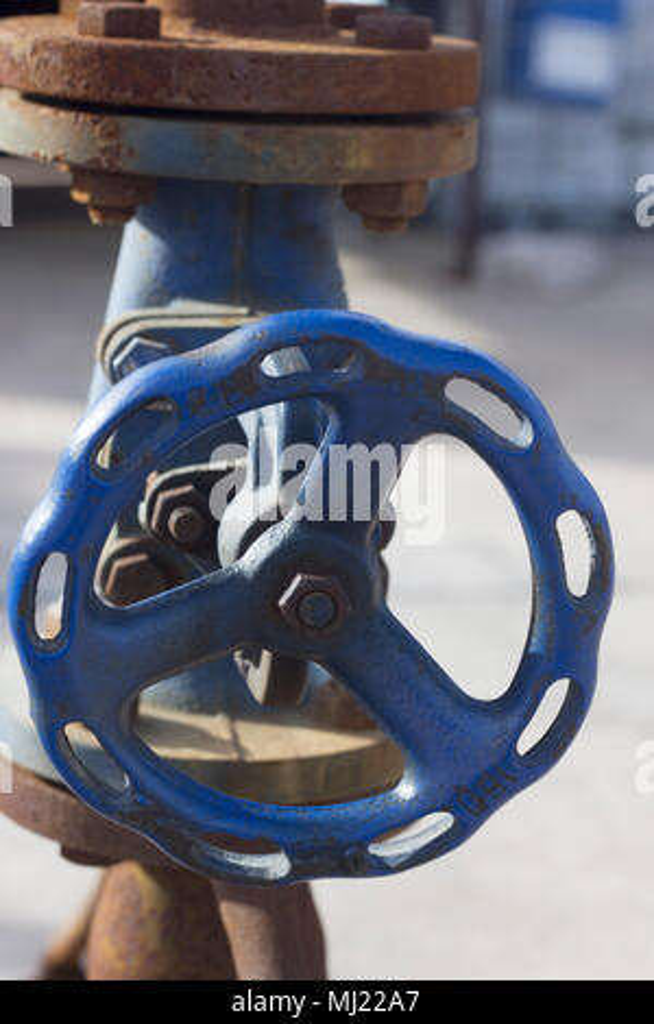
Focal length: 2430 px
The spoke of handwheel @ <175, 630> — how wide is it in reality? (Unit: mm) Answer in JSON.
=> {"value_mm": 25}
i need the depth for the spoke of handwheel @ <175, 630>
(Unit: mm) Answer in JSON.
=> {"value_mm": 793}
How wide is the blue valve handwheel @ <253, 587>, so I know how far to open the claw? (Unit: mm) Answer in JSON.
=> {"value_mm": 195}
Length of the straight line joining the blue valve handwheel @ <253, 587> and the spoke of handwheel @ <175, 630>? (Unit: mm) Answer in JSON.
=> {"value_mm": 29}
